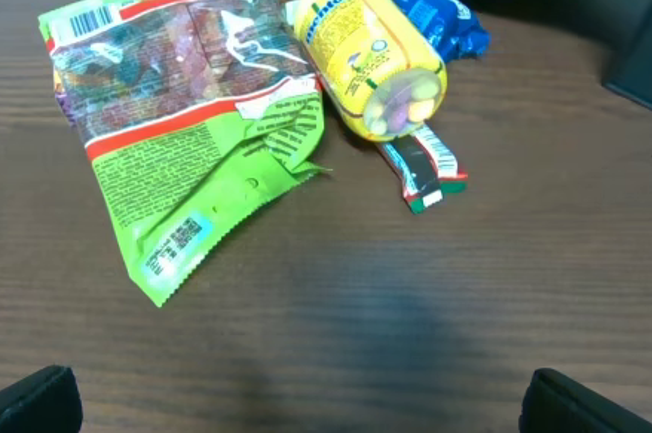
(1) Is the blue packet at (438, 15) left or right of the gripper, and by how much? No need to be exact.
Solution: Right by 92 millimeters.
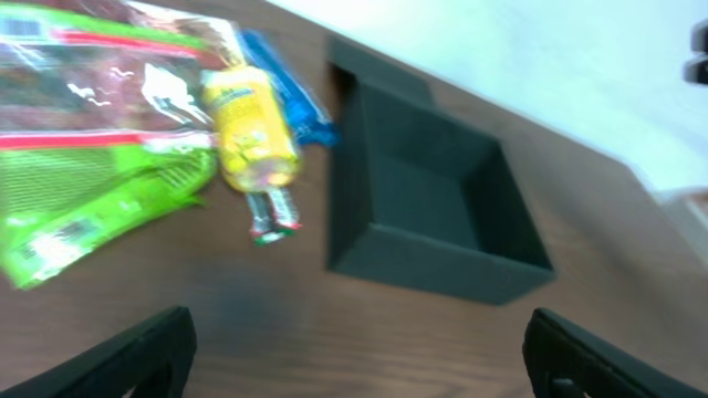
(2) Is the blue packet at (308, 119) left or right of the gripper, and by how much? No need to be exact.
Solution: Left by 48 millimeters.
